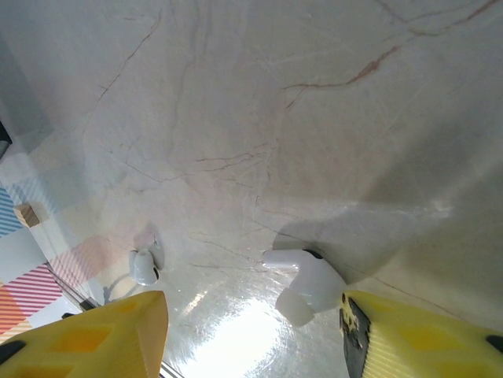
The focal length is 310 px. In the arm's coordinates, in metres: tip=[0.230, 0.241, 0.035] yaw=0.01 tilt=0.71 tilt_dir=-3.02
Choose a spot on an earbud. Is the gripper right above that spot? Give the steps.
Earbud: pixel (306, 284)
Spot straight below the gripper: (290, 268)
Gap right in the picture ≈ 0.009 m
Gap up in the picture ≈ 0.002 m
Picture right, in the arm's axes = (cos(yaw), sin(yaw)) = (cos(0.01), sin(0.01)) = (1.000, 0.010)
Picture up, in the arm's axes = (-sin(yaw), cos(yaw)) = (-0.010, 1.000)
Move = gap right · picture right + gap up · picture up = 0.009 · (1.000, 0.010) + 0.002 · (-0.010, 1.000) = (0.009, 0.002) m
Goal = tip + move = (0.230, 0.241) + (0.009, 0.002) = (0.239, 0.243) m
Length of the move = √(0.009² + 0.002²) = 0.009 m
Lined up (within 0.02 m)? 0.009 < 0.02, so yes
